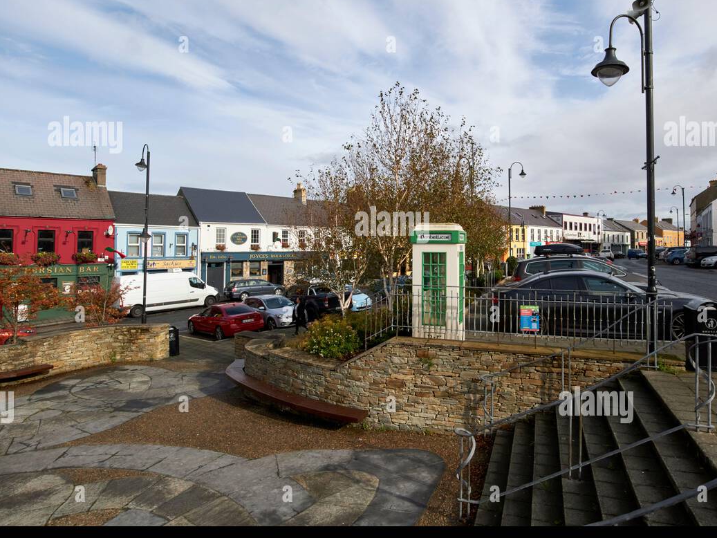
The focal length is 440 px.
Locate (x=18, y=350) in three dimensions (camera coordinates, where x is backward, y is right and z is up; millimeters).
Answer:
(-12847, -9185, -2208)

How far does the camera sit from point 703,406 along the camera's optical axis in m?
5.02

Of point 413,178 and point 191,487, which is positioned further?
point 413,178

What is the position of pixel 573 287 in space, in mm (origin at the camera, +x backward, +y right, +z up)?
(-9165, 4624, -391)

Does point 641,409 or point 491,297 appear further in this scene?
point 491,297

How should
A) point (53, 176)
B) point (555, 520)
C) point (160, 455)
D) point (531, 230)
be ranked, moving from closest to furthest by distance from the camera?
point (555, 520) < point (160, 455) < point (53, 176) < point (531, 230)

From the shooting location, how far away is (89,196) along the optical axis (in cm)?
3352

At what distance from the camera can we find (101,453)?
7.71m

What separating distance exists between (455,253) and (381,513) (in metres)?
4.95

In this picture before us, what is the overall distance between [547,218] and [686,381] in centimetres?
7425

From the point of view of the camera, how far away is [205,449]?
7745mm

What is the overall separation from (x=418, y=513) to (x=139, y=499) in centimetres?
362

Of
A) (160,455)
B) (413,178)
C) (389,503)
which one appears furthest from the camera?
(413,178)

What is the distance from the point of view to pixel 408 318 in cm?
899

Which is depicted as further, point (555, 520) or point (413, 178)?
point (413, 178)

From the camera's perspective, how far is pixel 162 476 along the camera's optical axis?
673 centimetres

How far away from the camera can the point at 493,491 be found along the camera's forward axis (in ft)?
16.4

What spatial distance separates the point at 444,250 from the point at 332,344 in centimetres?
304

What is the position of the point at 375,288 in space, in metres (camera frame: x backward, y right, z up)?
(-20.73, 0.86, -0.88)

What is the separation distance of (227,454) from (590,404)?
5.83 m

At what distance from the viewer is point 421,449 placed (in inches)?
294

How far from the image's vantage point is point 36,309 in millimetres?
13766

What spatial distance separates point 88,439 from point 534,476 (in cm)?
762
